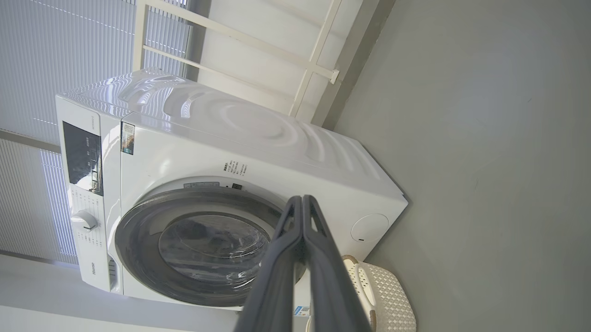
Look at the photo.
So how far is pixel (315, 24) from pixel (309, 24)? In centimeters, please. Number only. -> 2.9
Quick one: depth of pixel (309, 24)? In centimeters, please. Number only. -> 109.2
camera to pixel (315, 24) distance pls
In centimeters, please. Number only. -> 109.6
